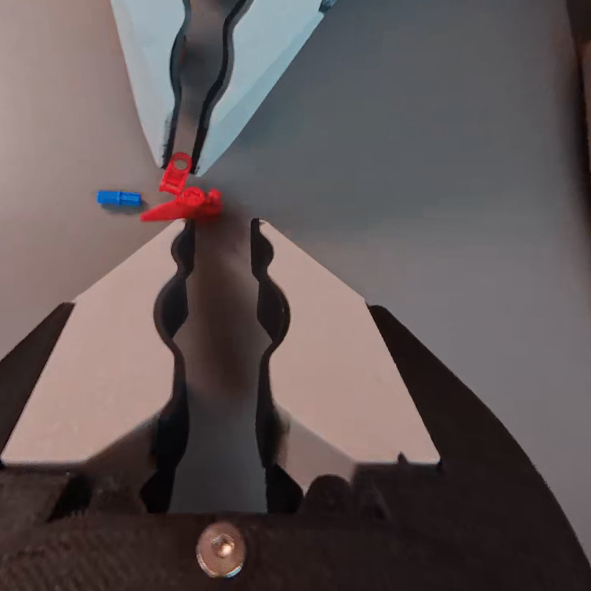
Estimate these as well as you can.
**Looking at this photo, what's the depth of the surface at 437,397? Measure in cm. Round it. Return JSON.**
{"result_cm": 8}

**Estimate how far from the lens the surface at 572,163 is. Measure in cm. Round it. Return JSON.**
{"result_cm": 21}

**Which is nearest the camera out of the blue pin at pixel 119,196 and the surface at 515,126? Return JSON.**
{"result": "blue pin at pixel 119,196"}

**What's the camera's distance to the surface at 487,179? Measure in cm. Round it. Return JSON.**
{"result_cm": 20}

